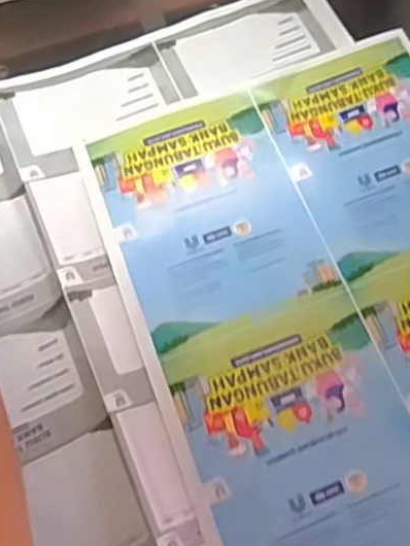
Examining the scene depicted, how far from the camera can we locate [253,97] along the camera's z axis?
0.62m

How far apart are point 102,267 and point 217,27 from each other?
0.27 metres

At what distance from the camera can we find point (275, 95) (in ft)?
2.04

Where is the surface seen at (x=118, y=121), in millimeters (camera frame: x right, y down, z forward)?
(-73, -135, 629)

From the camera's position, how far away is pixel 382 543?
0.46 meters

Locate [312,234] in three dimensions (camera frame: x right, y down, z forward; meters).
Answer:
(0.088, -0.031, 0.558)

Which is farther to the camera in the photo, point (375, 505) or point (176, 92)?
point (176, 92)

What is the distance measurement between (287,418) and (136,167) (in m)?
0.25

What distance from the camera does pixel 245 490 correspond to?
481mm

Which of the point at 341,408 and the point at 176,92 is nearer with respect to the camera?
the point at 341,408

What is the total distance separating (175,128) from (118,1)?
0.18 m

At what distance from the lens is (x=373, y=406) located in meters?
0.49

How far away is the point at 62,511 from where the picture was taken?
1.624ft

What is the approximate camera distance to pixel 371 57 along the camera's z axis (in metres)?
0.62

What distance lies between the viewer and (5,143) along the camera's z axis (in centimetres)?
62.5

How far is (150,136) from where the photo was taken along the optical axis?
61.7cm

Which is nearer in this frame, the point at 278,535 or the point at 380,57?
the point at 278,535

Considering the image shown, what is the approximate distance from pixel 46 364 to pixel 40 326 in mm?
32

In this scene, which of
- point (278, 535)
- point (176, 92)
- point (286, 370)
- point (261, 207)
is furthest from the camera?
point (176, 92)

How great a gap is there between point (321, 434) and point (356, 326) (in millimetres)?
86

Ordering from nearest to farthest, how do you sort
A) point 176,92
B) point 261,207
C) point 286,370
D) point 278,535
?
point 278,535, point 286,370, point 261,207, point 176,92

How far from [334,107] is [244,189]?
116 millimetres

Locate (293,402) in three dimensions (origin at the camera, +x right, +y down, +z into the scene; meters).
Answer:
(0.065, 0.092, 0.503)
